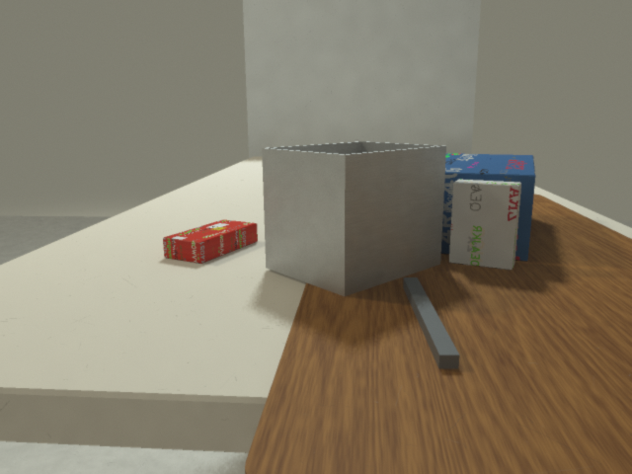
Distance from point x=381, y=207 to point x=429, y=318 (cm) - 9.2 centimeters
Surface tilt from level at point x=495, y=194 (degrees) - 90°
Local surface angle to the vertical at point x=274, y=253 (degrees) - 0°
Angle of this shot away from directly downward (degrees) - 76°
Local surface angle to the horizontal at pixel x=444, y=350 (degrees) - 1°
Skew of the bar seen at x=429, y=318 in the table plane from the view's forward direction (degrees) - 1°
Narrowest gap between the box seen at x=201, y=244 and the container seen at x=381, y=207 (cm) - 5.6 centimeters
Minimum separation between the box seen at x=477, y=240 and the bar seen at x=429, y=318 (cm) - 6.7 centimeters
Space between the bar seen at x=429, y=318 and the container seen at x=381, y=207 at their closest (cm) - 1.5 centimeters
